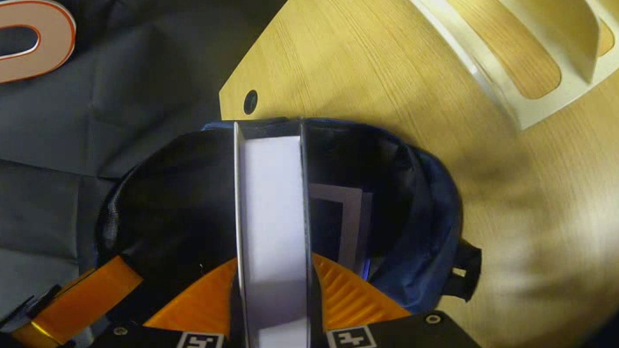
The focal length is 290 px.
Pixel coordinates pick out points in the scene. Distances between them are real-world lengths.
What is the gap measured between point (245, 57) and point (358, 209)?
19.80 inches

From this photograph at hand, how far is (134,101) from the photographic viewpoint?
544mm

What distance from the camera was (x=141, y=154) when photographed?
2.244 ft

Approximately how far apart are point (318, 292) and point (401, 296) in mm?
176

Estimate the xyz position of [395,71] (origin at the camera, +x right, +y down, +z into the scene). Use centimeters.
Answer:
(10.6, -13.2, 30.2)

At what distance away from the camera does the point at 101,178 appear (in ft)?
2.154

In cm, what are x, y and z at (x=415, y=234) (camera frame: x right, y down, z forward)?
(9.5, 6.2, 23.2)

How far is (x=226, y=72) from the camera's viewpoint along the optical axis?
63.2 cm

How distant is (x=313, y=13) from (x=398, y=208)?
386mm

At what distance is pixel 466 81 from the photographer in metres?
0.233

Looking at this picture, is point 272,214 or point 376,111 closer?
point 272,214

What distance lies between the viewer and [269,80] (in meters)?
0.511

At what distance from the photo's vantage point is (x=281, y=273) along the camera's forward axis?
0.119 metres

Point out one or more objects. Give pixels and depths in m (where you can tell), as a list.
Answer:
- blue fabric schoolbag [402, 210]
- white-paged book [272, 228]: 0.122 m
- wooden table [578, 202]

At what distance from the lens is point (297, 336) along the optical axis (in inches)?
4.52

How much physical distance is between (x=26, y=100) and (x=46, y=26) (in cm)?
25.9

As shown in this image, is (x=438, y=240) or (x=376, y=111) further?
(x=376, y=111)

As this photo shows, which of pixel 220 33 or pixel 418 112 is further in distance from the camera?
pixel 220 33
